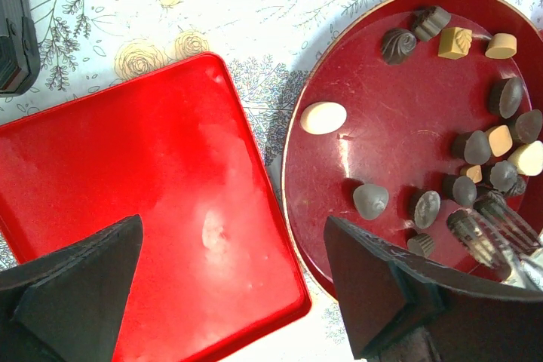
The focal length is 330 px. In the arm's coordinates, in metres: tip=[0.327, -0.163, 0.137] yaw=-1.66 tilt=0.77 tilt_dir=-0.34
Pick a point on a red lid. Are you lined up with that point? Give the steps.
Red lid: at (142, 150)
Going straight down, the gripper lands at: (200, 187)
Error right in the image: about -0.045 m
Error up in the image: about 0.030 m
Image right, in the arm's axes = (cos(yaw), sin(yaw)) = (cos(-1.66), sin(-1.66)) = (-0.089, -0.996)
Image up, in the arm's axes = (-sin(yaw), cos(yaw)) = (0.996, -0.089)
Move = error right * image right + error up * image up = -0.045 * (-0.089, -0.996) + 0.030 * (0.996, -0.089) = (0.034, 0.042) m
Target = tip + move = (0.327, -0.163) + (0.034, 0.042) = (0.361, -0.121) m
Distance to move = sqrt(0.034^2 + 0.042^2) = 0.054 m
Lined up (within 0.02 m)? 0.054 >= 0.02, so no
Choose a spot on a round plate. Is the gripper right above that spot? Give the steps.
Round plate: at (415, 102)
Going straight down, the gripper lands at: (200, 187)
Error right in the image: about 0.200 m
Error up in the image: about 0.075 m
Image right, in the arm's axes = (cos(yaw), sin(yaw)) = (cos(-1.66), sin(-1.66)) = (-0.089, -0.996)
Image up, in the arm's axes = (-sin(yaw), cos(yaw)) = (0.996, -0.089)
Move = error right * image right + error up * image up = 0.200 * (-0.089, -0.996) + 0.075 * (0.996, -0.089) = (0.057, -0.206) m
Target = tip + move = (0.327, -0.163) + (0.057, -0.206) = (0.384, -0.369) m
Distance to move = sqrt(0.057^2 + (-0.206)^2) = 0.214 m
Lined up (within 0.02 m)? 0.214 >= 0.02, so no
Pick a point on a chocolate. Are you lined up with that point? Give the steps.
Chocolate: at (400, 41)
Going straight down, the gripper lands at: (200, 187)
Error right in the image: about 0.164 m
Error up in the image: about 0.121 m
Image right, in the arm's axes = (cos(yaw), sin(yaw)) = (cos(-1.66), sin(-1.66)) = (-0.089, -0.996)
Image up, in the arm's axes = (-sin(yaw), cos(yaw)) = (0.996, -0.089)
Move = error right * image right + error up * image up = 0.164 * (-0.089, -0.996) + 0.121 * (0.996, -0.089) = (0.106, -0.174) m
Target = tip + move = (0.327, -0.163) + (0.106, -0.174) = (0.433, -0.337) m
Distance to move = sqrt(0.106^2 + (-0.174)^2) = 0.204 m
Lined up (within 0.02 m)? 0.204 >= 0.02, so no
